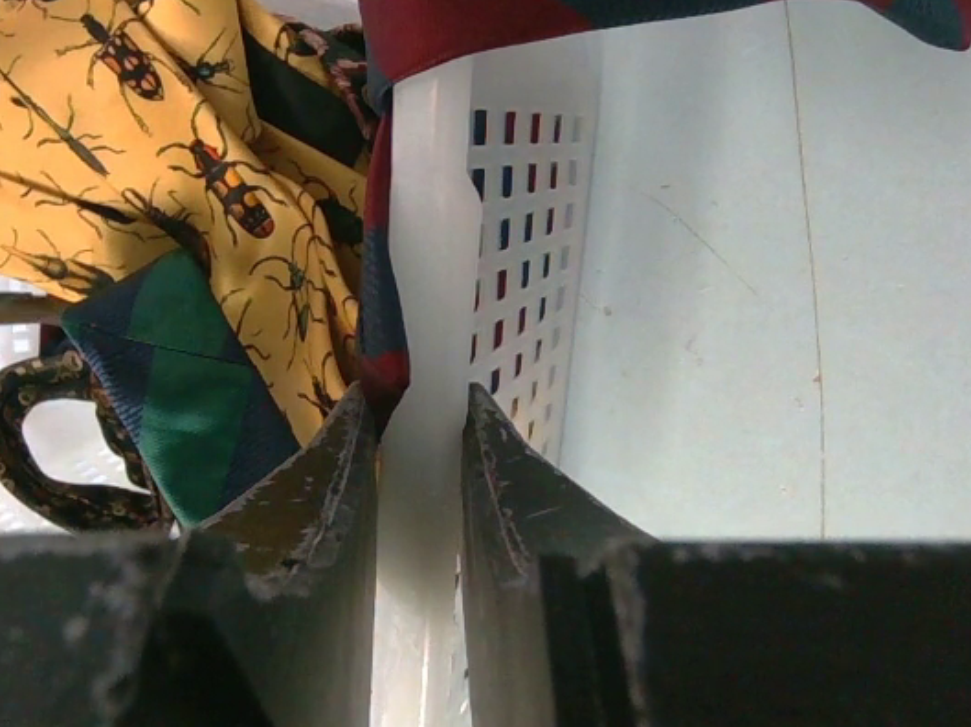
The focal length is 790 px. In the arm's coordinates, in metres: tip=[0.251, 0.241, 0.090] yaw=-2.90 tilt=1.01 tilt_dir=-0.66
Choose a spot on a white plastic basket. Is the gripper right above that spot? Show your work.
White plastic basket: pixel (498, 112)
Spot straight below the gripper: (539, 367)
Error right in the picture: about 0.015 m, ignoring height (the point only appears left of the landing spot because of the viewpoint)
Error up in the picture: about 0.052 m
Picture right, in the arm's axes = (cos(yaw), sin(yaw)) = (cos(-2.90), sin(-2.90)) = (-0.971, -0.239)
Picture up, in the arm's axes = (-sin(yaw), cos(yaw)) = (0.239, -0.971)
Move = error right * picture right + error up * picture up = 0.015 * (-0.971, -0.239) + 0.052 * (0.239, -0.971) = (-0.002, -0.054) m
Target = tip + move = (0.251, 0.241) + (-0.002, -0.054) = (0.249, 0.187) m
Length of the move = sqrt((-0.002)^2 + (-0.054)^2) = 0.054 m
Lined up (within 0.02 m)? 0.054 >= 0.02, so no
